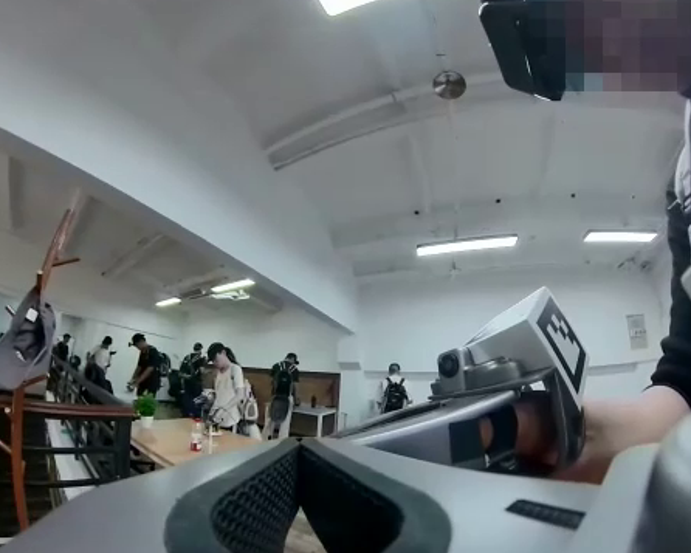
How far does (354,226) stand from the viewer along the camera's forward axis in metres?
3.489

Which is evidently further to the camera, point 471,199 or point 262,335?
point 262,335

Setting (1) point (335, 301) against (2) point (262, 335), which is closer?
(1) point (335, 301)

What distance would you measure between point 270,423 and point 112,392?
2.422 metres

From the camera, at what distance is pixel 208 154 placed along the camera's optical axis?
5.343 ft

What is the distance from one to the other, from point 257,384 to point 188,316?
3.190 metres

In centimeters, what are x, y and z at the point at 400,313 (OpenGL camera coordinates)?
(95.9, -62.3, -403.4)

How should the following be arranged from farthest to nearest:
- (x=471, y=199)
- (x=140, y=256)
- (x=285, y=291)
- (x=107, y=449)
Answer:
(x=140, y=256) → (x=471, y=199) → (x=285, y=291) → (x=107, y=449)

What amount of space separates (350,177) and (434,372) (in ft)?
10.072

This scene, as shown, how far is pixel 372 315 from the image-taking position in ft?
13.694

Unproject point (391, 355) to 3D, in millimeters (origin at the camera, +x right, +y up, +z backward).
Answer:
(799, -1305, -3807)

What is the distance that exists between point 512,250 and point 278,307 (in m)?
4.514

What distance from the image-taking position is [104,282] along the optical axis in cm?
415.2

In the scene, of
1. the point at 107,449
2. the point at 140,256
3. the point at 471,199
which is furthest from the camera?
the point at 140,256

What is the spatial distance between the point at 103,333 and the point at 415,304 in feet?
23.707

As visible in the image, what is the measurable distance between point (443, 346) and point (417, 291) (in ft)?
3.338

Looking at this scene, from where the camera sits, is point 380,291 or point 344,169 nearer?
point 344,169

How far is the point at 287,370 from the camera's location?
3.507 metres

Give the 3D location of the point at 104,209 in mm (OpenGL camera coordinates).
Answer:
(-3711, 1303, -2587)

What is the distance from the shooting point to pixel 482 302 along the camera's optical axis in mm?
3703

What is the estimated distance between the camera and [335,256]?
367.0 cm

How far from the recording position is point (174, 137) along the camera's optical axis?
52.83 inches

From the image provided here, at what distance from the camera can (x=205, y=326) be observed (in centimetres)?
541.6
